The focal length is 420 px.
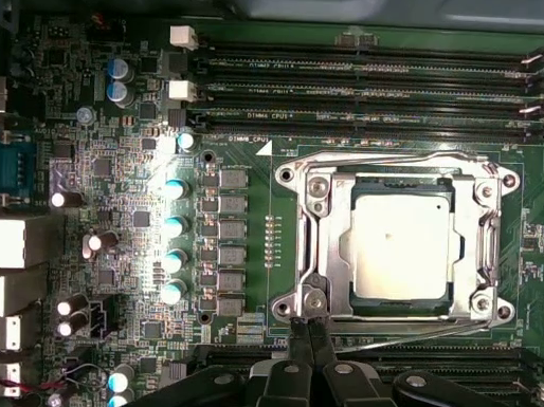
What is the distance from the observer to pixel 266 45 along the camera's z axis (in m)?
0.171

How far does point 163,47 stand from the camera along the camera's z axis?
17.4 cm

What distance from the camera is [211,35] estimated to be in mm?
173

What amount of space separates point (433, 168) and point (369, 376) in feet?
0.317

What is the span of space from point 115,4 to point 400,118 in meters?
0.123

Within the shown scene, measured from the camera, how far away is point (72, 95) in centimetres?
17.5

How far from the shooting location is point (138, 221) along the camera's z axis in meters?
0.176

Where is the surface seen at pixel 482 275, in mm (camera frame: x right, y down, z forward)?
(88, 30, 172)

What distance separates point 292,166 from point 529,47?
0.113m

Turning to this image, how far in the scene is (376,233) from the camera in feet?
0.556

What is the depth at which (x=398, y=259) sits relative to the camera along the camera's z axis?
170 millimetres

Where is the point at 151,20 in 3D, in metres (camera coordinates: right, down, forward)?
(-0.050, -0.076, 0.174)

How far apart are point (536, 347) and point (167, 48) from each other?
0.670ft

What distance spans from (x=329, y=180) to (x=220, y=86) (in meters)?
0.059

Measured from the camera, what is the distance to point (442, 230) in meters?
0.169

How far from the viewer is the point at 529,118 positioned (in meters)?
0.170

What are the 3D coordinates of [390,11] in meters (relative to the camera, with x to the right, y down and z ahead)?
(0.047, -0.077, 0.164)

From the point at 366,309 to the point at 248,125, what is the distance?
92 millimetres
